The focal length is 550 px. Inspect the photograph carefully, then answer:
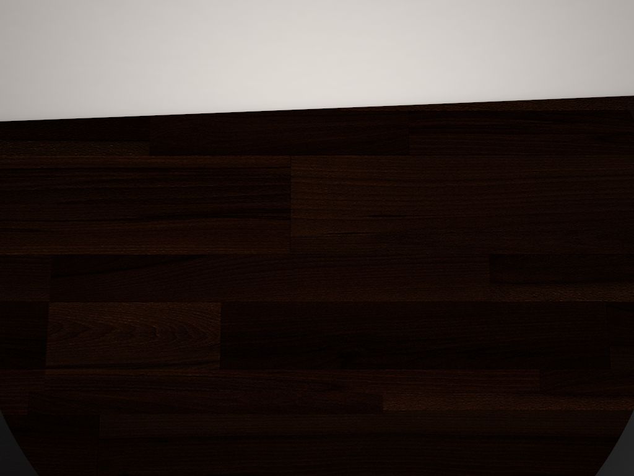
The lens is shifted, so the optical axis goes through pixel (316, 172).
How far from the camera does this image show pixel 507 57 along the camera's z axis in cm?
28

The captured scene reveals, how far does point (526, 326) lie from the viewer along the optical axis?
1.52ft

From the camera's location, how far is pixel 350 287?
1.54ft

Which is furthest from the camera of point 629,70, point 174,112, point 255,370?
point 255,370

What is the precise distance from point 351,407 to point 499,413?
0.12m

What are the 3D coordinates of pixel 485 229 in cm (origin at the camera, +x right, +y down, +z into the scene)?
(15, 5, 47)

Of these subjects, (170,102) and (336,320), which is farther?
(336,320)

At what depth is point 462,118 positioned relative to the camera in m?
0.49

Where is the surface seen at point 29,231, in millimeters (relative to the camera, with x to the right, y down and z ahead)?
(-250, 51, 475)

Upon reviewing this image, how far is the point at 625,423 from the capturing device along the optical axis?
455 millimetres

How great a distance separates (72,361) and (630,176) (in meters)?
0.51

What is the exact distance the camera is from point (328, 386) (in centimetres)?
46

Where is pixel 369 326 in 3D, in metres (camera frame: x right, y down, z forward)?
(0.04, 0.13, 0.46)

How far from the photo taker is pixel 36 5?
0.20 metres

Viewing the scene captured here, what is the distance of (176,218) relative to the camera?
0.48 meters

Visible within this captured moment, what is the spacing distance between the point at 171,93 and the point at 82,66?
0.21 ft

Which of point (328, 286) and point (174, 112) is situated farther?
point (328, 286)

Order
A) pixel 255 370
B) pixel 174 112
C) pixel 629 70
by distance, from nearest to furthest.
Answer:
pixel 629 70 < pixel 174 112 < pixel 255 370

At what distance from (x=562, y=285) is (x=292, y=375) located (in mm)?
243

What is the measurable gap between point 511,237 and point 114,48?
36 cm

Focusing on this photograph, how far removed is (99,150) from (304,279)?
0.21 m

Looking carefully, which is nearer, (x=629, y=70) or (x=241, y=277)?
(x=629, y=70)

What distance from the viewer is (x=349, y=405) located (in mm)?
457
